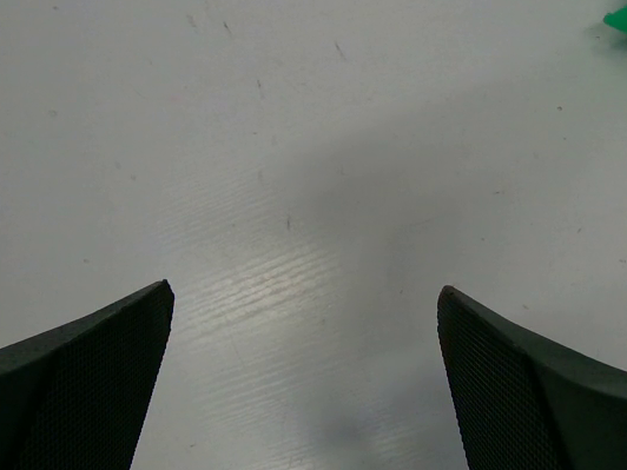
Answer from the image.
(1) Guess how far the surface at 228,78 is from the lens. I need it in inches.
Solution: 13.3 inches from the camera.
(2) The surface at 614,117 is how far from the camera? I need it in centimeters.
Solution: It's roughly 31.4 centimeters from the lens.
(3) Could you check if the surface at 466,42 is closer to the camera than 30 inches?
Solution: yes
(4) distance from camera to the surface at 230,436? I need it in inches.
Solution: That's 11.3 inches.
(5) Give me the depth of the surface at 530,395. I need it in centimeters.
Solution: 8.1 centimeters from the camera.
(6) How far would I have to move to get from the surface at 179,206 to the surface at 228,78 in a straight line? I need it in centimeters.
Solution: 10.1 centimeters or so.
